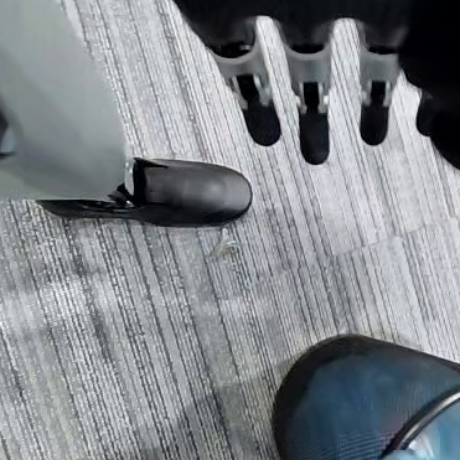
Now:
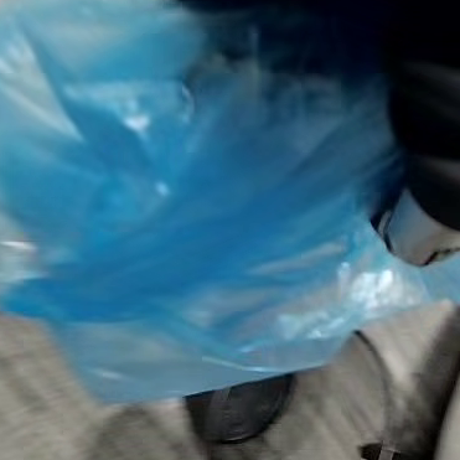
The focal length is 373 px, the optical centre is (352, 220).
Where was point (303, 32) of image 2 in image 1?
moved
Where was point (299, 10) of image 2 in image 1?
moved
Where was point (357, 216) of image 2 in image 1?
moved
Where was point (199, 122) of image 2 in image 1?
out of view
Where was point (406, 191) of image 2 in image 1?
on the gripper
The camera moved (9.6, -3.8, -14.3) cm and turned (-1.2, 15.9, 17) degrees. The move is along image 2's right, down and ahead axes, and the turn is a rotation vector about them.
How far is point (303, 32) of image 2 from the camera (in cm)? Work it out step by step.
Same point in image 1: it moved, so can't triangulate
Estimated depth ≈ 9.0 cm
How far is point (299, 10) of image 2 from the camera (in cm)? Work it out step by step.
Same point in image 1: it moved, so can't triangulate
Estimated depth ≈ 8.8 cm
